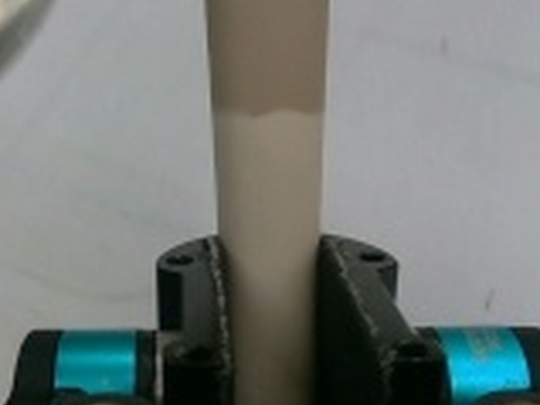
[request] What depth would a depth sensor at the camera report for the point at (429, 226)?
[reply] It's about 17.0 cm away.
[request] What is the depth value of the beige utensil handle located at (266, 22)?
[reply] The beige utensil handle located at (266, 22) sits about 8.3 cm away.
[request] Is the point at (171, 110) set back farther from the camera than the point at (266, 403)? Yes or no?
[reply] Yes.
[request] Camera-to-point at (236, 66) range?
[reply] That's 8.6 cm.
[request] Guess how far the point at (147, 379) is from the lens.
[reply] Maybe 8.0 cm.
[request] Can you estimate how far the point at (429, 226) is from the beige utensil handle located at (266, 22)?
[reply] The distance is about 9.7 cm.
